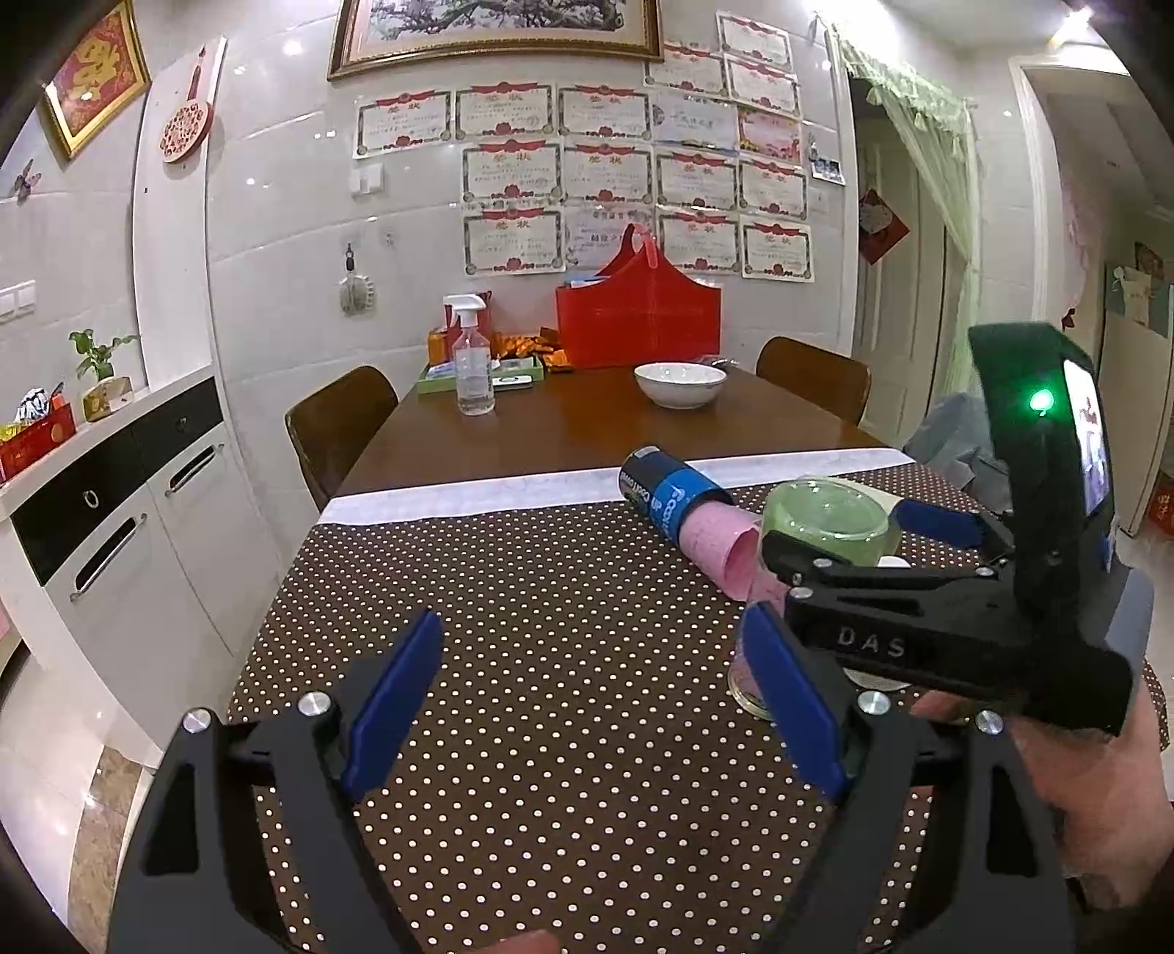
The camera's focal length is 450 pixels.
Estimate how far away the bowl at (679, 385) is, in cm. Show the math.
Actual span ≈ 14.6 cm
Edges: (638, 385), (722, 385)
Span in pixels = 722 − 638 = 84 px
Distance = focal length × actual span ÷ span in pixels = 450 × 14.6 ÷ 84 = 78.2 cm
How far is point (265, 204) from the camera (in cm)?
84.7
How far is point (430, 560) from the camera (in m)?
0.39
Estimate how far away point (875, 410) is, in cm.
209.2
